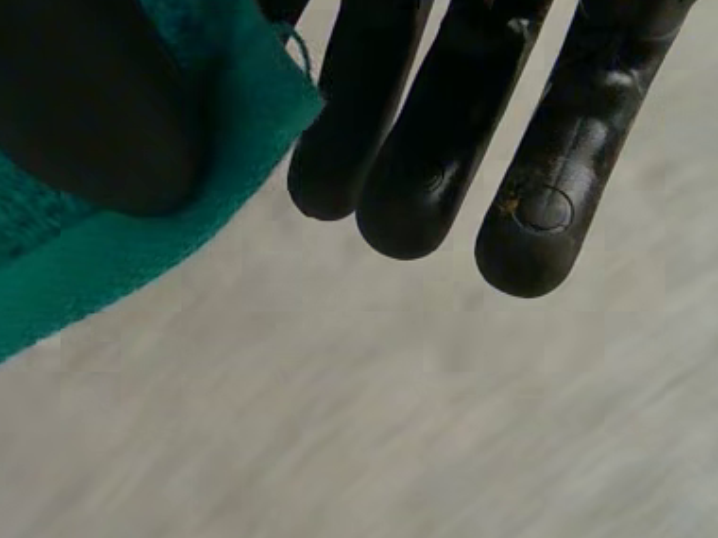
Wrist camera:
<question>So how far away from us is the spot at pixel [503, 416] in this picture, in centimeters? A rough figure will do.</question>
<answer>59</answer>
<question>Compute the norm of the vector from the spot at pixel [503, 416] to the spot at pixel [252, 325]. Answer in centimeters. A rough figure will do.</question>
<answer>21</answer>
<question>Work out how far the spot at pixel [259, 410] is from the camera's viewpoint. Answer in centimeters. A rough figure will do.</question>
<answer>55</answer>
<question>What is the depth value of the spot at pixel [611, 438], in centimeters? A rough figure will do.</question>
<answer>61</answer>
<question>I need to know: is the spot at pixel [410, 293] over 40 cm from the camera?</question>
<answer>yes</answer>
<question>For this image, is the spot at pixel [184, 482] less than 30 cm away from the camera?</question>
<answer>no</answer>
